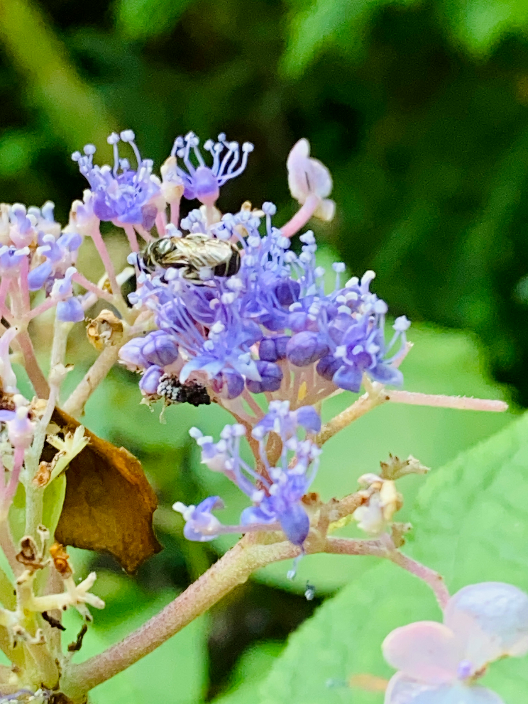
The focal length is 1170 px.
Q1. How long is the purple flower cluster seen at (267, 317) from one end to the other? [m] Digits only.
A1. 0.021

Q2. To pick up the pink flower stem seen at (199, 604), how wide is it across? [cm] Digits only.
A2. 0.2

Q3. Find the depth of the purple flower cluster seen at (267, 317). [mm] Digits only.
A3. 89

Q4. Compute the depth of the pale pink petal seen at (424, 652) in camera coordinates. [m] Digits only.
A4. 0.079

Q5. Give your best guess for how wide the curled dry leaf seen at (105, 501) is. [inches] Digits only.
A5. 0.3

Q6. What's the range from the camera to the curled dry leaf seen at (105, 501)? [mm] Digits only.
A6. 97

